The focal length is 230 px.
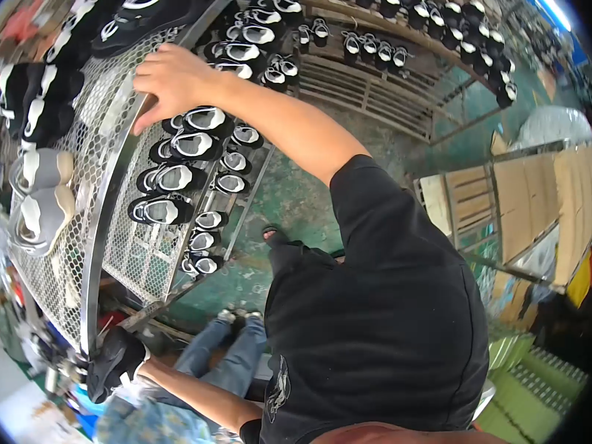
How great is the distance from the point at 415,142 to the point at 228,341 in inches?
72.38

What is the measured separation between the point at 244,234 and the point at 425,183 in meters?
1.27

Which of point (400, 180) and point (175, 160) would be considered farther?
point (400, 180)

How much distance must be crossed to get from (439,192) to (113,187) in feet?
5.63

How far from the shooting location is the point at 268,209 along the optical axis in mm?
1498

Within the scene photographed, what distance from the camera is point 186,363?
92.8 centimetres

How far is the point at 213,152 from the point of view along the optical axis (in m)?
0.57

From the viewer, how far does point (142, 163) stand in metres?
0.60

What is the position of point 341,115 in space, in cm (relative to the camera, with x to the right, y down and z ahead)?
(32.6, -73.2, 143.6)

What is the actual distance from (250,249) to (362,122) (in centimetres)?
115.7

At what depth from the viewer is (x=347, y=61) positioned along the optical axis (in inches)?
35.75

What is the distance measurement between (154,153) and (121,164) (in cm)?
35.4

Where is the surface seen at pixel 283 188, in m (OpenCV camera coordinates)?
(-0.077, -0.213, 1.447)

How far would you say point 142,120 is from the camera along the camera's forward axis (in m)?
0.25

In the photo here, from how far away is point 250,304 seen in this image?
1504 millimetres

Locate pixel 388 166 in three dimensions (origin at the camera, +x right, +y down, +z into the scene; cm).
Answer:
(65.0, -38.1, 147.5)

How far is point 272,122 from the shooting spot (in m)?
0.30

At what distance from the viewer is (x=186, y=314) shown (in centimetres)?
149.6

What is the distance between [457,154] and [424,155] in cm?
34.2
